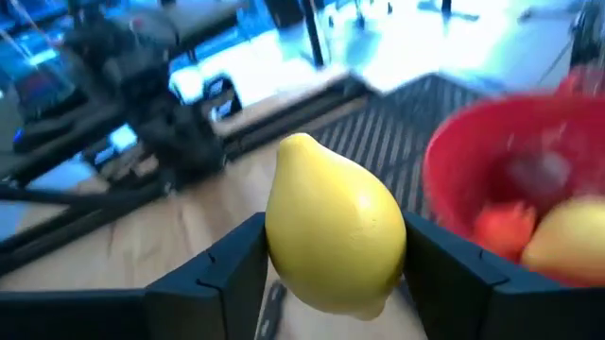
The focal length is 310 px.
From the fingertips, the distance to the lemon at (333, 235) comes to 2.7 cm.
